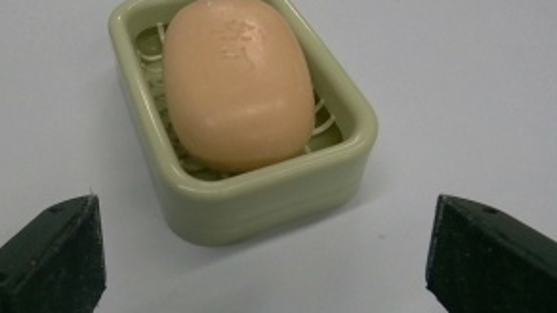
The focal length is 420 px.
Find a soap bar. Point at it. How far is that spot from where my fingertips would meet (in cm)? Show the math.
Where the fingertips would meet: pixel (256, 222), depth ≈ 11.4 cm
Soap bar: pixel (239, 92), depth ≈ 14.8 cm
Ahead = object depth − fingertip depth = 14.8 − 11.4 = 3.4 cm
Right of the fingertips ≈ -0.3 cm
Down from the fingertips ≈ -4.4 cm
Distance = √(ahead² + right² + down²) = √(3.4² + (-0.3)² + (-4.4)²) = 5.6 cm
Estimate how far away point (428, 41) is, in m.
0.226
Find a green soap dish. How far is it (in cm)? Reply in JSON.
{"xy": [222, 208], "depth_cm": 14.4}
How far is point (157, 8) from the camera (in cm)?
20.0
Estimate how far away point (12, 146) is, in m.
0.193
